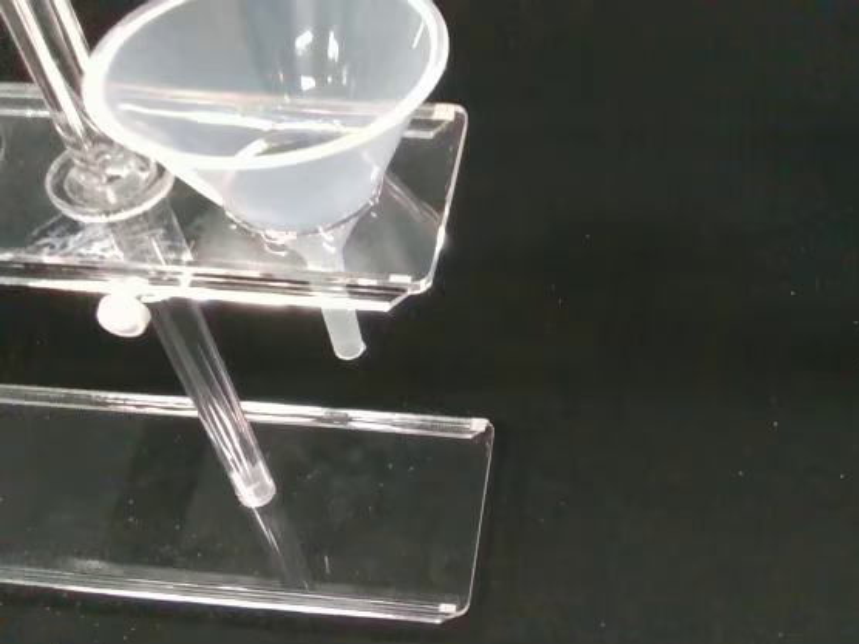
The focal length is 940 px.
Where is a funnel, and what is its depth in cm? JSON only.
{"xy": [275, 104], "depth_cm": 27.2}
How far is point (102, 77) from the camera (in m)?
0.229
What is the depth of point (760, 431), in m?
0.424
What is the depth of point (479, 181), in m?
0.537
